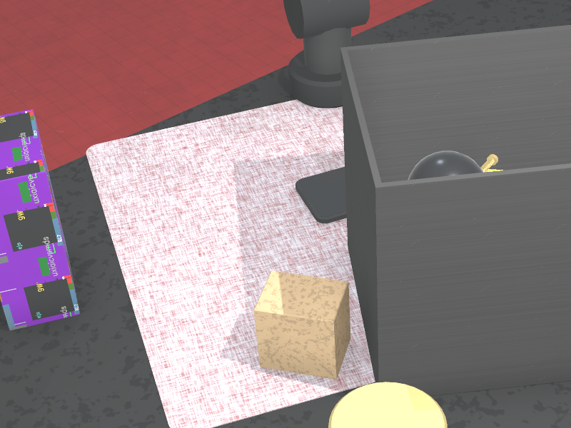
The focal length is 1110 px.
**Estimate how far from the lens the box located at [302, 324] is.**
90.4 cm

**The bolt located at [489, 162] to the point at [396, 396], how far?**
28.6 cm

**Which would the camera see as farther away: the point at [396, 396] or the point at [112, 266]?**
the point at [112, 266]

